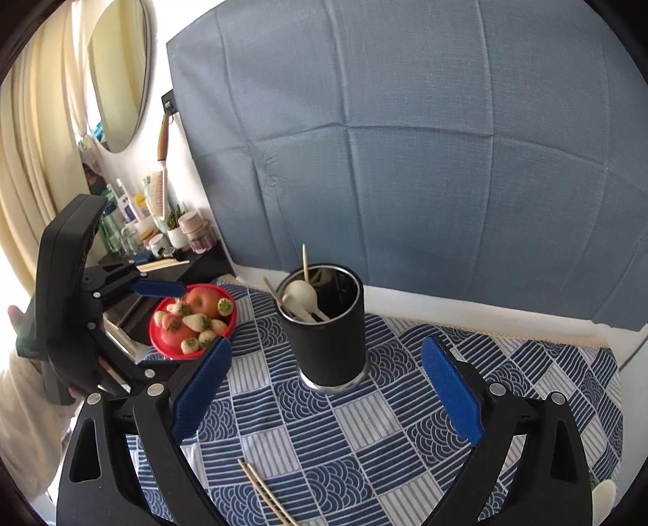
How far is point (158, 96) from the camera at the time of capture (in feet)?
1.285

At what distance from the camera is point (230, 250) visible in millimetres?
626

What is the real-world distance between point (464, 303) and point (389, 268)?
16.4 cm

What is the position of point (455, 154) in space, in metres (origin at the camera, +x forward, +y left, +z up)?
(0.274, -0.176, 0.152)

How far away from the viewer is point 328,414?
0.314 metres

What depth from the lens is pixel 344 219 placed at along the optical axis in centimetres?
41.8

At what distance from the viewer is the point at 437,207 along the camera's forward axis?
333mm

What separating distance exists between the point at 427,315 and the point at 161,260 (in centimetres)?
68.0

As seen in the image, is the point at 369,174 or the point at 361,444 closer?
the point at 361,444

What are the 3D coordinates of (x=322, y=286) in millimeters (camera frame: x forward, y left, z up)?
(336, 0, -24)

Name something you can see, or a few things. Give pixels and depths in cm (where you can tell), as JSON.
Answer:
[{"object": "chopsticks", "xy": [263, 492]}, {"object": "cup", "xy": [330, 324], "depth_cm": 25.1}]

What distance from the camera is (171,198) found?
0.600 meters

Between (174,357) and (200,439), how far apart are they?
0.141 meters

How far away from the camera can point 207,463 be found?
253 millimetres

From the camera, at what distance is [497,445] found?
42 millimetres

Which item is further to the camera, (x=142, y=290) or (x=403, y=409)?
(x=403, y=409)

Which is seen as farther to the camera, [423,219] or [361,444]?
[423,219]

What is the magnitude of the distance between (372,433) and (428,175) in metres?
0.364
